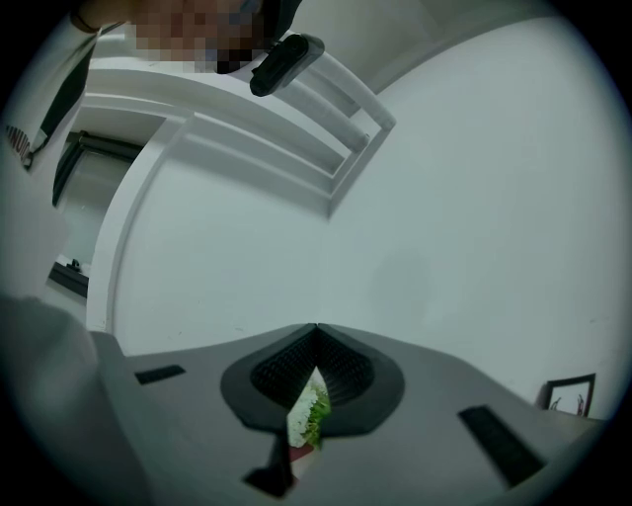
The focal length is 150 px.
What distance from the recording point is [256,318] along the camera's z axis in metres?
0.56

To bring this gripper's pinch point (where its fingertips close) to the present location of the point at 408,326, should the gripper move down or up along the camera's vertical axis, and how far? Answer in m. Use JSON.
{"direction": "down", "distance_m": 0.154}

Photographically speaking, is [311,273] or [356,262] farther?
[311,273]

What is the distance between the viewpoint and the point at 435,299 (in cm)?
32.7

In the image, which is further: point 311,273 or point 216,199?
point 311,273

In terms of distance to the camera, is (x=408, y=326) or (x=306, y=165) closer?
(x=408, y=326)

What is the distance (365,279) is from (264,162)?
2.481 ft

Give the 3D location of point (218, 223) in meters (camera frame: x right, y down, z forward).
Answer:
(-0.401, -0.131, 0.537)

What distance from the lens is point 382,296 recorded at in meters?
0.47

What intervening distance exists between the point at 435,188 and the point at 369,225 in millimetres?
282

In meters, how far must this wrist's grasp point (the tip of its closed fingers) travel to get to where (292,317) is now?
0.60

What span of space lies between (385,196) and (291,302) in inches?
24.17

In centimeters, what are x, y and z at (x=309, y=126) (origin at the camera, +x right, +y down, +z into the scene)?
(-4.2, -74.3, 69.9)

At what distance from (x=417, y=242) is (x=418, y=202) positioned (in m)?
0.14

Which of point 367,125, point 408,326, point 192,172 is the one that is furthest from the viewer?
point 367,125

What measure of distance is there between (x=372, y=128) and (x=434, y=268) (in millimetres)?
846

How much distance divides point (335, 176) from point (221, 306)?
0.96 m

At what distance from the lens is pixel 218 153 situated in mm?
550

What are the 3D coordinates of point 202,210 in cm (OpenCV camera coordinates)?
(-46.1, -18.2, 50.3)

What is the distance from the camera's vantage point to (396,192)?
1.656ft

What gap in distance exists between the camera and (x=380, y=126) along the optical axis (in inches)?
22.50

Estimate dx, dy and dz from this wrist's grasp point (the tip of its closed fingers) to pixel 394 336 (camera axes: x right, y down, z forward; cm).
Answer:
(24.7, 19.7, 29.2)

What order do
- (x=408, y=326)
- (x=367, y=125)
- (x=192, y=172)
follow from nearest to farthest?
(x=408, y=326) < (x=192, y=172) < (x=367, y=125)

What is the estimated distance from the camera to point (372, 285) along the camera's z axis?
1.693 feet

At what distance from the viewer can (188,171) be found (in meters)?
0.47

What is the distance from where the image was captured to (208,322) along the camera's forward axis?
1.512ft

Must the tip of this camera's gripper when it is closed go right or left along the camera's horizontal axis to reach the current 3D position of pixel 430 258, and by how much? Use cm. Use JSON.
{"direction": "right", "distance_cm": 33.1}
